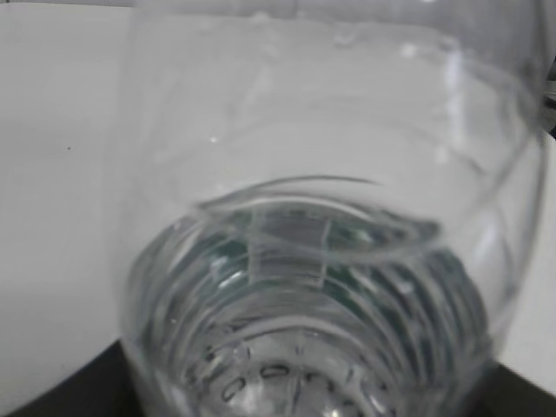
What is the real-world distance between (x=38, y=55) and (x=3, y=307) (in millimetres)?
286

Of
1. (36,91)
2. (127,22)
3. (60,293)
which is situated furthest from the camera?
(127,22)

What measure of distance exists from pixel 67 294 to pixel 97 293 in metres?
0.01

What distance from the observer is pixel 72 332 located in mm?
160

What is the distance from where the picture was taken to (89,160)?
0.25 m

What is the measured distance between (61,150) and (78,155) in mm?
13

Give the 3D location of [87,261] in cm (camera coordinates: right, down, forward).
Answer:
(-8.4, 2.9, 18.8)

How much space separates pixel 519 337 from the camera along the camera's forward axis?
6.57 inches

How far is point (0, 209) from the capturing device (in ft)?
0.70

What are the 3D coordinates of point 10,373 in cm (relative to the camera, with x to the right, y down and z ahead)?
(-9.0, 6.1, 14.5)

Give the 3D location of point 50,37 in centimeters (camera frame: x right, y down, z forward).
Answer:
(-21.6, -14.9, 41.1)

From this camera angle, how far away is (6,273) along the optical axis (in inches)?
7.12

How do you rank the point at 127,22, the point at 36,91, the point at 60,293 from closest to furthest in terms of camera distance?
the point at 60,293 → the point at 36,91 → the point at 127,22

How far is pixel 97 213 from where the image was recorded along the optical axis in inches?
8.48

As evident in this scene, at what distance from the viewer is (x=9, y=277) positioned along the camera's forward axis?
0.18 meters

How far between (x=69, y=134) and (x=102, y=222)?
0.09m

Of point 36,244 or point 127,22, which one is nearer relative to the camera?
point 36,244

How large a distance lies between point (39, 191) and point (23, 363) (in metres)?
0.10

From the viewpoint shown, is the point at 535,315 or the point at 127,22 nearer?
the point at 535,315

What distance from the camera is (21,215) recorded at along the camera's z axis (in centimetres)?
21.0

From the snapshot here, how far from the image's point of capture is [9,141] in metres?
0.26

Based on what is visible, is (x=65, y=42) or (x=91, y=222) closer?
(x=91, y=222)
